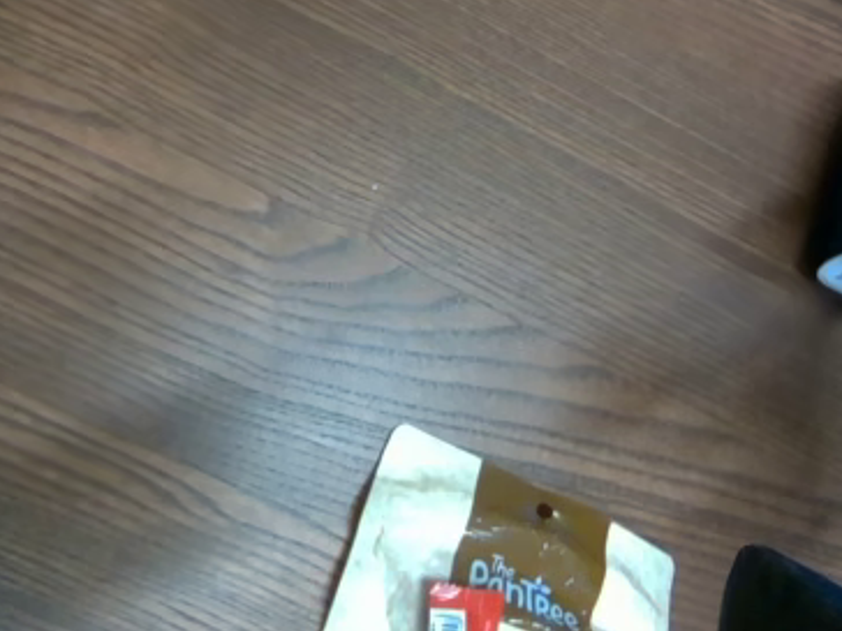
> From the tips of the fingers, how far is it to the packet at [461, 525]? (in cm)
Approximately 24.4 cm.
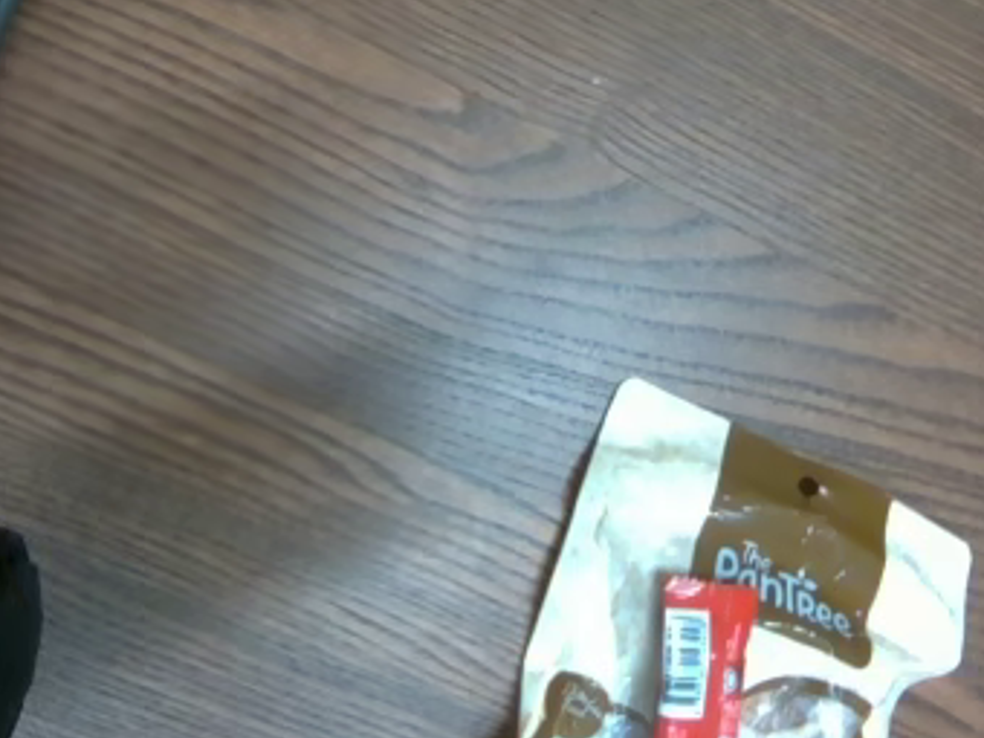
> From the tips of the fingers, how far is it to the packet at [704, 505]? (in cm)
Approximately 24.4 cm.
